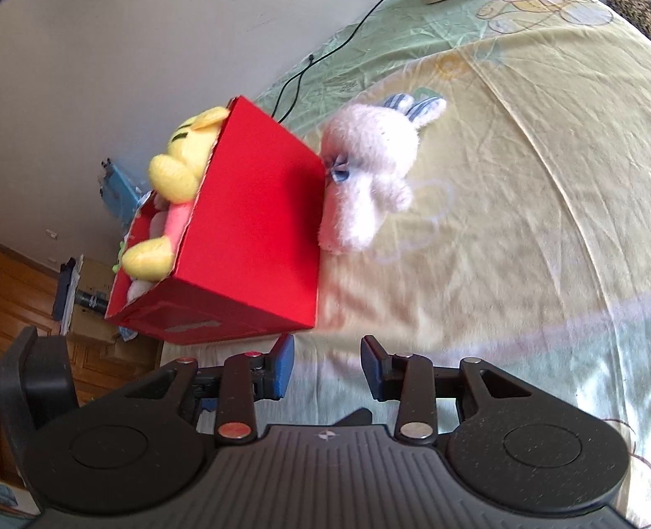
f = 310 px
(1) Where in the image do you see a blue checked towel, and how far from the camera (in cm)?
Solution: Not in frame.
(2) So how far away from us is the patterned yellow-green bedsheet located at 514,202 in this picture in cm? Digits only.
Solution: 17.7
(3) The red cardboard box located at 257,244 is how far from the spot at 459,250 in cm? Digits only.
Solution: 14.9
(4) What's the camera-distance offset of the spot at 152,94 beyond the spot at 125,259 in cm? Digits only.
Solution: 44.9
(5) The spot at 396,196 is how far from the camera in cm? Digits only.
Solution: 20.7
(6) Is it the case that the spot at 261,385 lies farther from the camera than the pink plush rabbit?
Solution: Nope.
